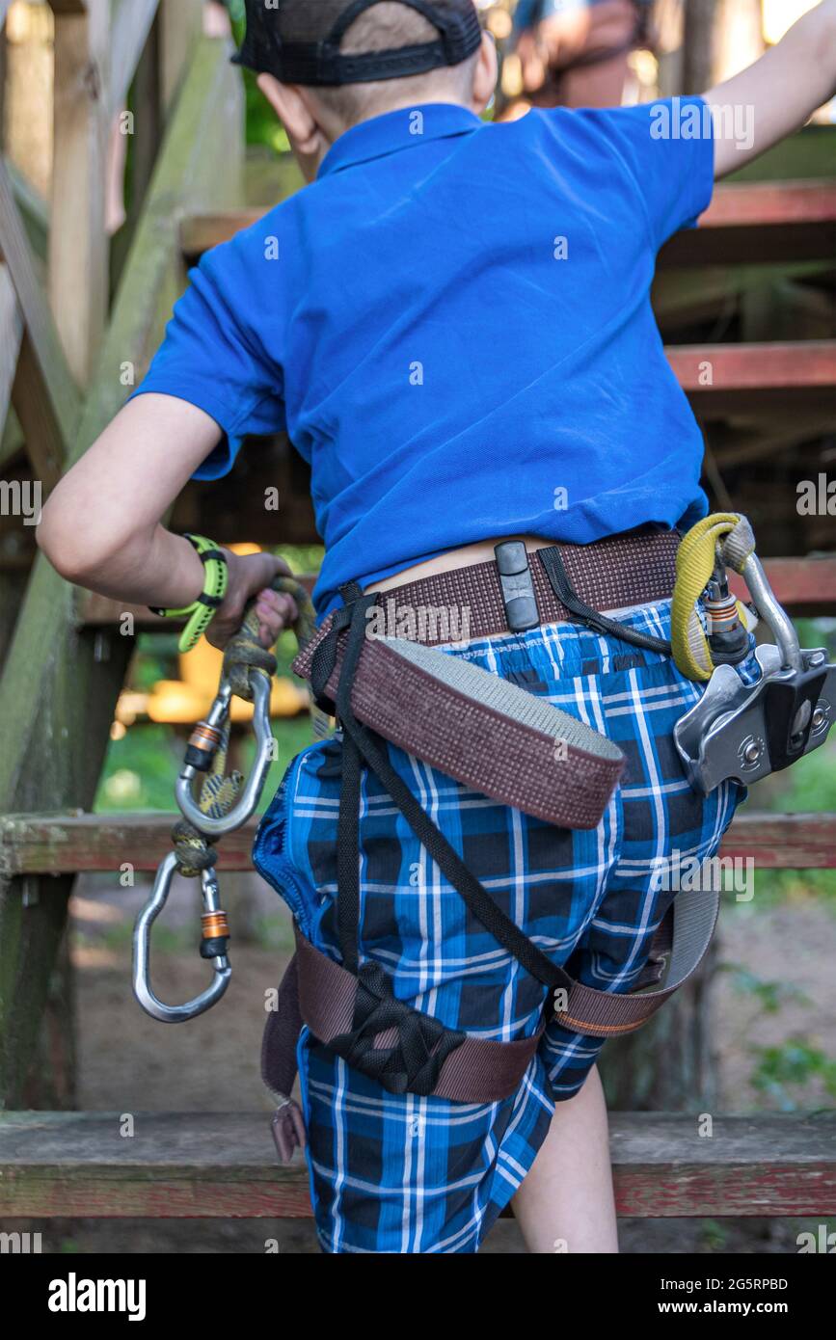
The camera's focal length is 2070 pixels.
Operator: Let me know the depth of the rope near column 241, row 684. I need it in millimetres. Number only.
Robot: 1339
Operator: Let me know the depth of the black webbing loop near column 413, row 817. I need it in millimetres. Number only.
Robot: 1166
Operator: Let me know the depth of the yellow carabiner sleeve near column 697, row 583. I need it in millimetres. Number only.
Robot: 1153
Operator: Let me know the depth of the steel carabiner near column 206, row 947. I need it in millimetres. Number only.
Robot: 1296
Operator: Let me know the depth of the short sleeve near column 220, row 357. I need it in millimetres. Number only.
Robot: 1238
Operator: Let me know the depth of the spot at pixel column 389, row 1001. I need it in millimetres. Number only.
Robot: 1170
